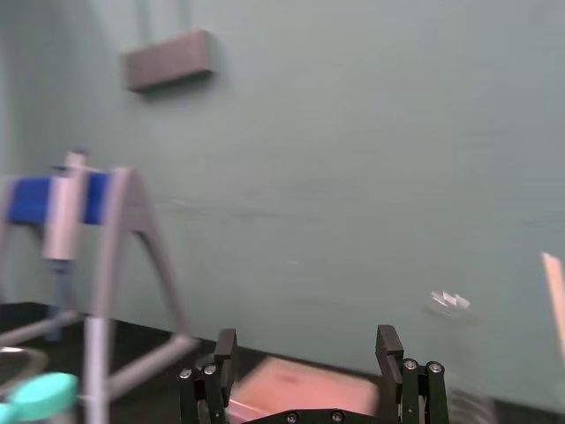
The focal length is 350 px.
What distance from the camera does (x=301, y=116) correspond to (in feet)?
2.299

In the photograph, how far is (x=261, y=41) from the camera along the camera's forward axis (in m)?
0.716

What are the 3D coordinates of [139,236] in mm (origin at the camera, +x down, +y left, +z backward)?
(24, 190, -448)

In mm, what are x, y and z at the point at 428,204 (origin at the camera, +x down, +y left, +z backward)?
(-23, -254, -618)

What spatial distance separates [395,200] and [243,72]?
42.0 centimetres

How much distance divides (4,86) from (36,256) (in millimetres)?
594

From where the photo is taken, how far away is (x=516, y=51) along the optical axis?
0.530 meters

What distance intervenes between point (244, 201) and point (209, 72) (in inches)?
11.67

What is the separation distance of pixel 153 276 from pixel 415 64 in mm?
808

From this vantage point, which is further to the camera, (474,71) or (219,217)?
(219,217)

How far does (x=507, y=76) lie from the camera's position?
0.539 m

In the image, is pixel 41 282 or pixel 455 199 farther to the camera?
pixel 41 282

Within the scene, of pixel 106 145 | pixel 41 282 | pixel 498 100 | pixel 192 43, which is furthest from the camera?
pixel 41 282

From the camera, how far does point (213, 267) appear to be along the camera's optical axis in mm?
861

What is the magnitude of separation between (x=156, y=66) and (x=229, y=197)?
1.143 ft

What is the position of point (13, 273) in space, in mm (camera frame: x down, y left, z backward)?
(220, 1072, -1355)

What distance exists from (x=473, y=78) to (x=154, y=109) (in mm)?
712

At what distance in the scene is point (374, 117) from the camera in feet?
2.093

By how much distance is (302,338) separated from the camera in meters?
0.778

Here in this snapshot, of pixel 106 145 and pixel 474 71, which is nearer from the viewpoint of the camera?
pixel 474 71

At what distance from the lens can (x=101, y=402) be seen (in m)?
0.367

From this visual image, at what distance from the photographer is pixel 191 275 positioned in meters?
0.899

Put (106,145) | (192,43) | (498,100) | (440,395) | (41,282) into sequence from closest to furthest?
(440,395) → (498,100) → (192,43) → (106,145) → (41,282)
